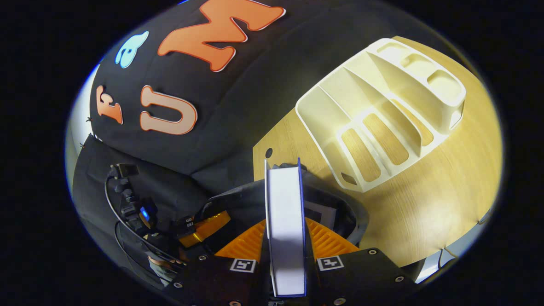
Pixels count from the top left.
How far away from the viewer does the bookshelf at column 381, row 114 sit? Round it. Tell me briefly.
The bookshelf at column 381, row 114 is at a depth of 31 cm.
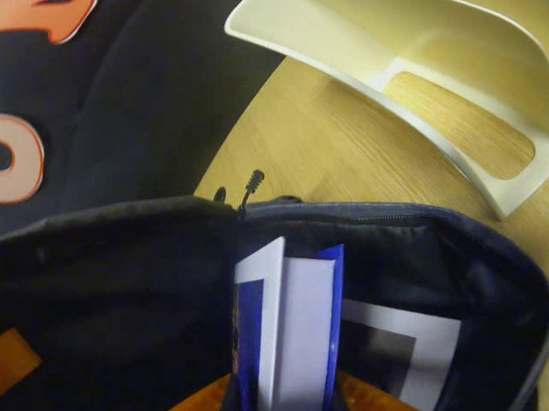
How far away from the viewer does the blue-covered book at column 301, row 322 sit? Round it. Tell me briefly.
The blue-covered book at column 301, row 322 is at a depth of 10 cm.
